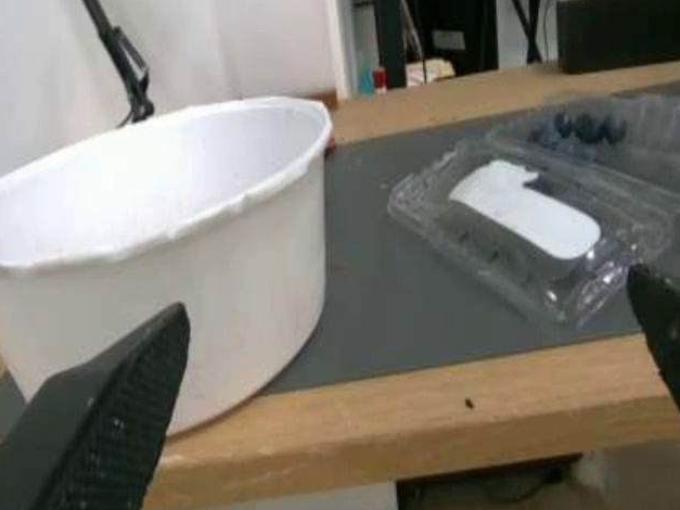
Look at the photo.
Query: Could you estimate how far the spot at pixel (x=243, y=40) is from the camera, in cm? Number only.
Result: 82.4
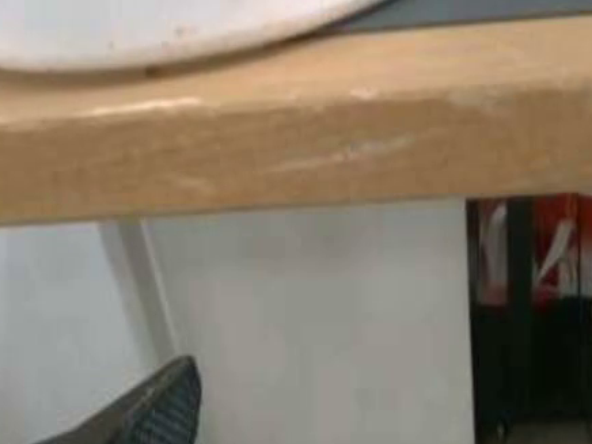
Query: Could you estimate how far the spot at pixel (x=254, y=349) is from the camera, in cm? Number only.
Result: 105.9
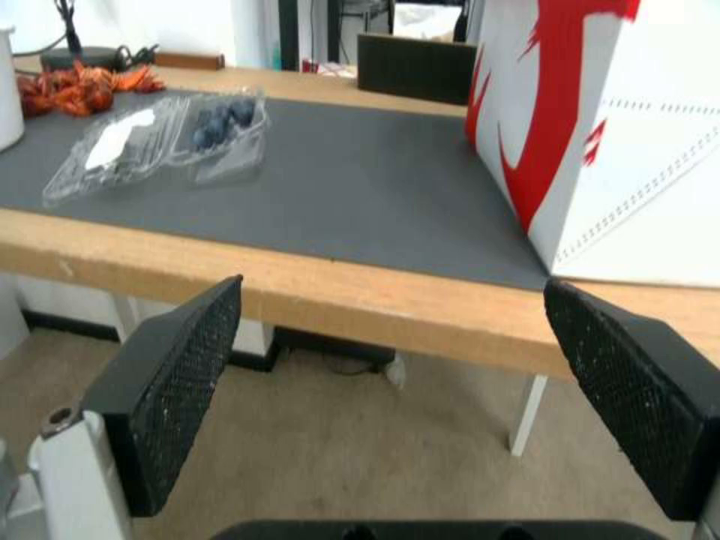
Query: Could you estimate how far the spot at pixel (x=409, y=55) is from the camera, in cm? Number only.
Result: 68.6
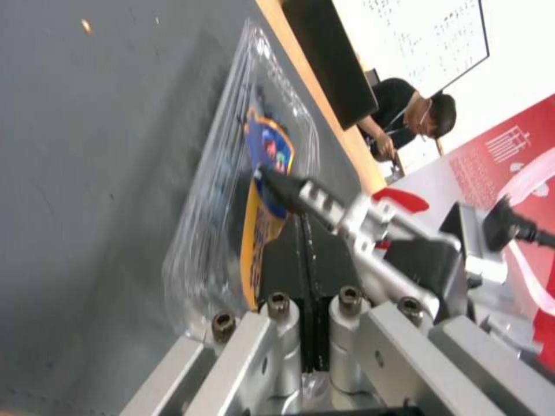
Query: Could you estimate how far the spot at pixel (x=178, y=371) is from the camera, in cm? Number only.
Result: 6.9
